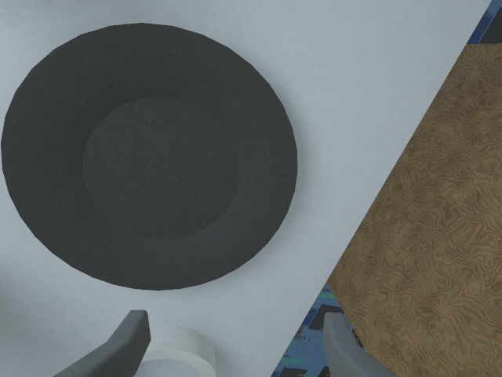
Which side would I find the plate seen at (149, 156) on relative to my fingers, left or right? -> left
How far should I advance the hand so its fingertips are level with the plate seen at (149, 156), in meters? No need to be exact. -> 0.09 meters
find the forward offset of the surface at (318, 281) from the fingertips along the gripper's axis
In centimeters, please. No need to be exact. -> 14 centimeters
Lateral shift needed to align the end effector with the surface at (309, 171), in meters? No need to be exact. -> right 0.04 meters
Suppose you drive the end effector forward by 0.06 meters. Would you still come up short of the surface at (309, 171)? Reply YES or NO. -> YES
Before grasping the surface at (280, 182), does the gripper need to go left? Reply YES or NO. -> NO
